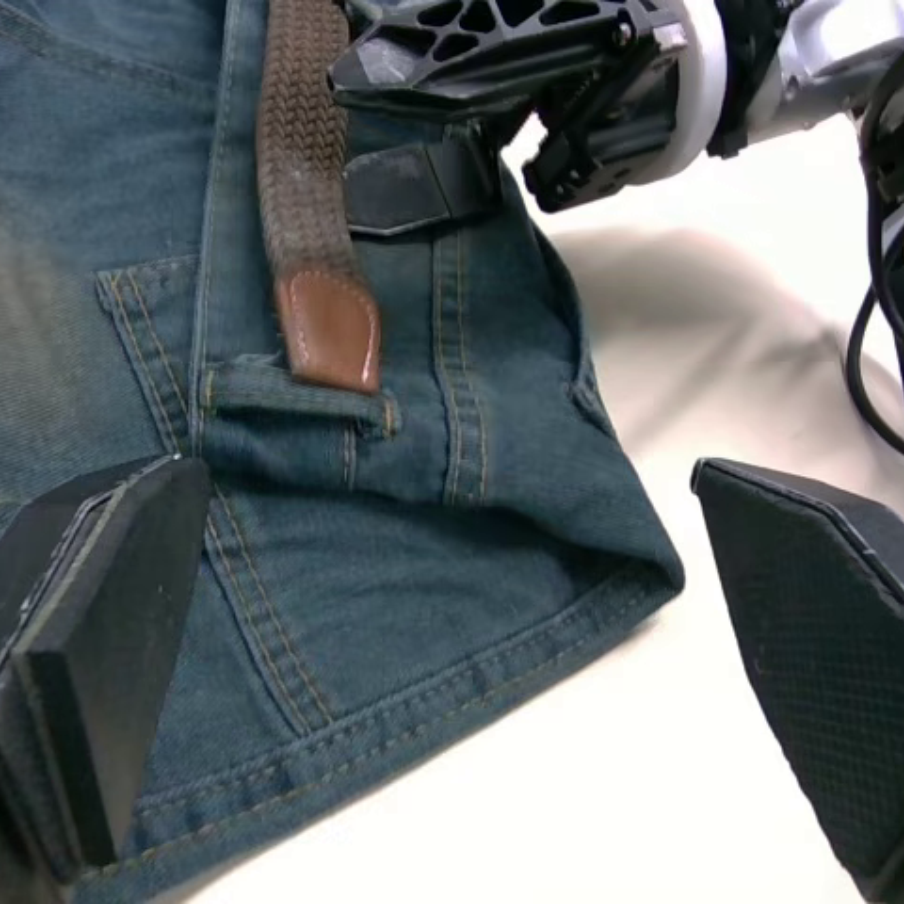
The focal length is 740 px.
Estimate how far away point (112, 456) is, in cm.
19.6
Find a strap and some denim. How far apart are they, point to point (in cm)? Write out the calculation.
Strap: at (322, 296), depth ≈ 21.8 cm
Denim: at (42, 309), depth ≈ 21.6 cm
Difference in the image plane ≈ 8.2 cm
Depth difference = 21.8 - 21.6 = 0.2 cm
Straight-line distance = sqrt(difference in the image plane^2 + depth difference^2) = sqrt(8.2^2 + 0.2^2) = 8.2 cm
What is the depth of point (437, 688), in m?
0.19
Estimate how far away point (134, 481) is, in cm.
8.0
